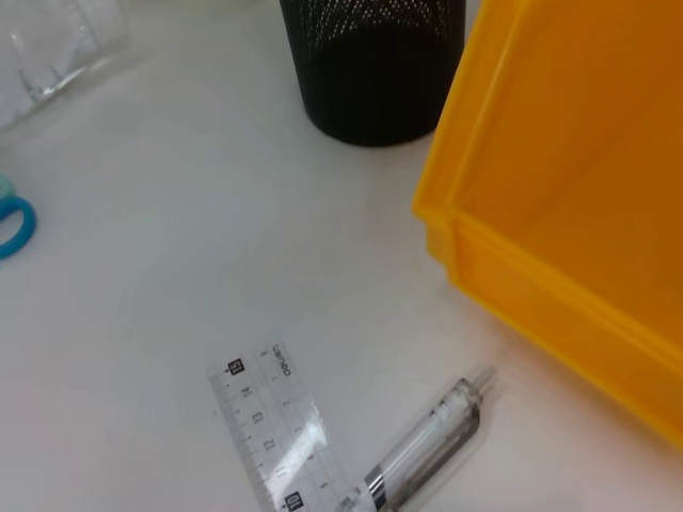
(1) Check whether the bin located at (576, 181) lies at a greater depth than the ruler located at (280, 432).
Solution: Yes
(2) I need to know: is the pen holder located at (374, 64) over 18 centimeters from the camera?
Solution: Yes
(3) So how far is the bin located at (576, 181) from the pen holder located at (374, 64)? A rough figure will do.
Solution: 10 centimeters
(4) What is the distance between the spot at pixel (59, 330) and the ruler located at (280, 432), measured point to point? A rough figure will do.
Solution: 11 centimeters
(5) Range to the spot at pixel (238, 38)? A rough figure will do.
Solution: 36 centimeters
